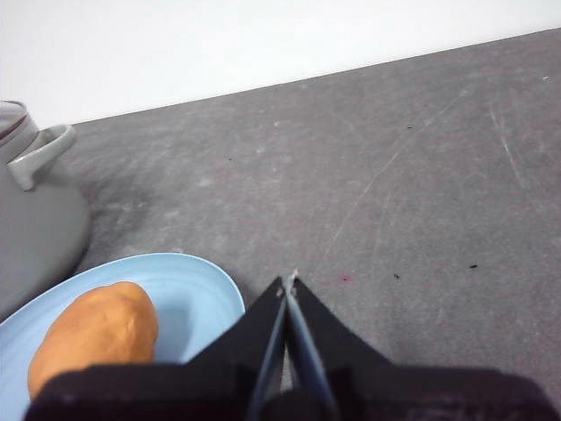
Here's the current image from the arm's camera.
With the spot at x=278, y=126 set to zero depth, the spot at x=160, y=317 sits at -26.6 cm.
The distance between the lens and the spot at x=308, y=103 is 61.7 cm.
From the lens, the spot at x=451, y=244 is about 30.1 cm away.
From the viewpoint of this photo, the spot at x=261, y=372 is 8.1 cm away.
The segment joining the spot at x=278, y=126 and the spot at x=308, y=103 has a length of 8.2 cm.
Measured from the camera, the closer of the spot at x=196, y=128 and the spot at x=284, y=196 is the spot at x=284, y=196.
